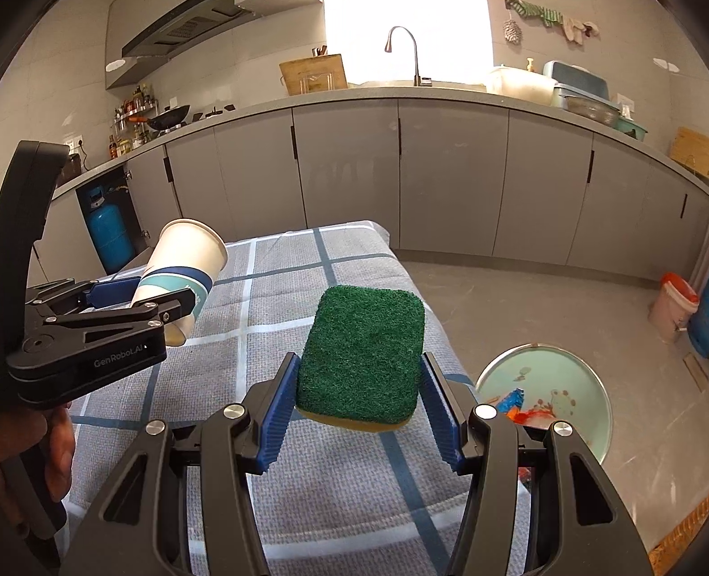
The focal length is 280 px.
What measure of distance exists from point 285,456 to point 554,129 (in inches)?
48.79

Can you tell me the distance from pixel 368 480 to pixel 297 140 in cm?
117.7

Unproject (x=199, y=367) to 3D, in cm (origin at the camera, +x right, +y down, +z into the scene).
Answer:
(-15.1, 7.7, 23.4)

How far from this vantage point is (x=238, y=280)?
1.145 feet

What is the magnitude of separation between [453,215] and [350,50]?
3.674ft

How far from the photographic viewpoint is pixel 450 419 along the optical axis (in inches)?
2.86

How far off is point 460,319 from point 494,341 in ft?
0.524

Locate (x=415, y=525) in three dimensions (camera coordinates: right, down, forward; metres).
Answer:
(0.036, 0.141, 0.117)

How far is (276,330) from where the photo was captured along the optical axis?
27.1 cm

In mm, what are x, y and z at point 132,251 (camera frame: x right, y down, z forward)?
(-1583, -263, 1502)

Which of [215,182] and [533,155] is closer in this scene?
[533,155]

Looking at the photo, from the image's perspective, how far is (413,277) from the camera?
1.185m

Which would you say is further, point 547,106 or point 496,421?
point 547,106

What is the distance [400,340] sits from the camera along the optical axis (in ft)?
0.396

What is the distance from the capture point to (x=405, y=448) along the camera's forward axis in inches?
6.46

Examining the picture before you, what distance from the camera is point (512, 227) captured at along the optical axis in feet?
3.400

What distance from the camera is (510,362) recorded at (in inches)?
13.18

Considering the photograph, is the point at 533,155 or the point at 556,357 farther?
the point at 533,155

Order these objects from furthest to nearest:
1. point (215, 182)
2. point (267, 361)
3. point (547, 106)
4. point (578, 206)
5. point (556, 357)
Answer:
point (215, 182)
point (578, 206)
point (547, 106)
point (556, 357)
point (267, 361)

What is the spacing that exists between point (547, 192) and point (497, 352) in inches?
27.28

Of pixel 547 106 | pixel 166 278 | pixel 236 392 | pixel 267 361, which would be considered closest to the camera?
pixel 166 278

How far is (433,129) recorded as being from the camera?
2.924 feet

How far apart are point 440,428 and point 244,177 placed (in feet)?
4.436
